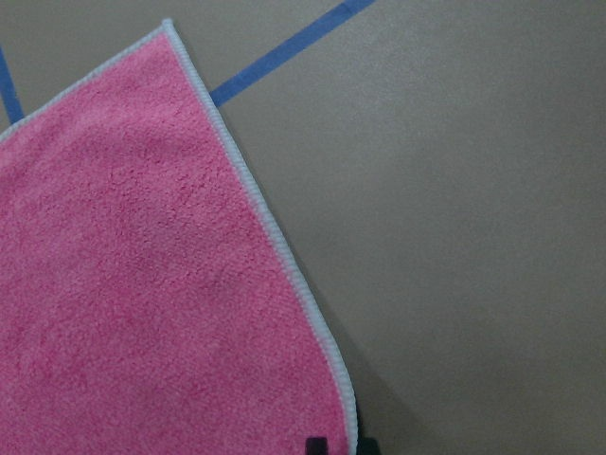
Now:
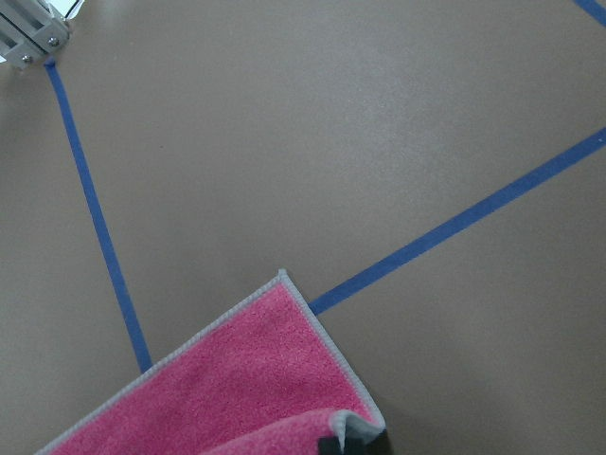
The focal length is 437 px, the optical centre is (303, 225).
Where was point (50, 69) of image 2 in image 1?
out of view
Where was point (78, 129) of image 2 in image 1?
out of view
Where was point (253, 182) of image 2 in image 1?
out of view
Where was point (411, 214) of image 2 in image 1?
out of view
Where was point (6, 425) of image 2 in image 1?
out of view
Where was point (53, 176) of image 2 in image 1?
out of view
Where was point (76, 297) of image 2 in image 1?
out of view
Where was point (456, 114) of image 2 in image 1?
out of view
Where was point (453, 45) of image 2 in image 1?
out of view
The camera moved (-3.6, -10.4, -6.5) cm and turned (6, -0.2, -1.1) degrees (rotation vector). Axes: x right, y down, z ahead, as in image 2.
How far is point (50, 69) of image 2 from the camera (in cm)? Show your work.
In image 1: out of view, so can't triangulate
Depth ≈ 44.5 cm
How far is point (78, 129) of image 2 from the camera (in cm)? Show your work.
In image 1: out of view, so can't triangulate
Depth ≈ 40.7 cm
